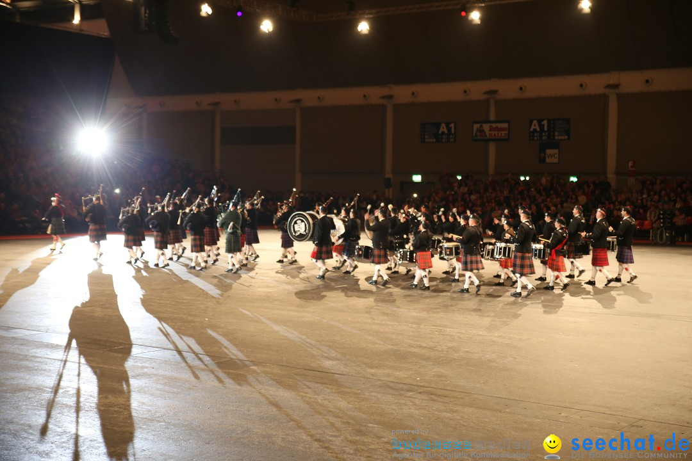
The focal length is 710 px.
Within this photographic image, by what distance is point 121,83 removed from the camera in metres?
39.0

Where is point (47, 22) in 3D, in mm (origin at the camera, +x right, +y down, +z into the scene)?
(-11144, -7792, 26422)

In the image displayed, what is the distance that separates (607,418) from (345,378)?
270 centimetres

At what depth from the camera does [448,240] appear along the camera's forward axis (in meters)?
15.8

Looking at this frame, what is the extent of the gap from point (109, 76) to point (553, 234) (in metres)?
28.2

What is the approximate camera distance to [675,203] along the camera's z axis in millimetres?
25609

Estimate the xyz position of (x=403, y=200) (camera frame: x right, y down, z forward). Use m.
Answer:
(2.73, -1.45, 33.72)

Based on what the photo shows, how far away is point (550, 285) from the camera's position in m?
14.2

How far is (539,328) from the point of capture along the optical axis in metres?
10.5

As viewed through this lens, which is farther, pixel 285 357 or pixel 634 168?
pixel 634 168

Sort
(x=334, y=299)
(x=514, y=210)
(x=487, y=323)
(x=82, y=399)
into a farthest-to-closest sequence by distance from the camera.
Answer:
(x=514, y=210)
(x=334, y=299)
(x=487, y=323)
(x=82, y=399)

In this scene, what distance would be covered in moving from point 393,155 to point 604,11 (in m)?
11.5

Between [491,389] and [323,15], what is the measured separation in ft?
76.5

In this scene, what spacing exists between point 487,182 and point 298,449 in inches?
1081

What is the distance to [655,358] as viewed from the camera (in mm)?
8625

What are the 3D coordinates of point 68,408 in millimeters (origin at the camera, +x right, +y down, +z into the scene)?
(-2538, 1634, 6477)

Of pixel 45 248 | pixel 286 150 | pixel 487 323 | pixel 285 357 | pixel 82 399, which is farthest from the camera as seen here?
pixel 286 150

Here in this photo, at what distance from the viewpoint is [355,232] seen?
53.6 feet

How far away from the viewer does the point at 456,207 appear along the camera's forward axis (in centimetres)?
2823

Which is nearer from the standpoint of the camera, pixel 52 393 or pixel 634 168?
pixel 52 393

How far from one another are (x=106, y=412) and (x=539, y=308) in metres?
7.95

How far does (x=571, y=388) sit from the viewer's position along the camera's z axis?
23.8 ft

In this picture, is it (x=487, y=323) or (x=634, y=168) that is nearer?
(x=487, y=323)
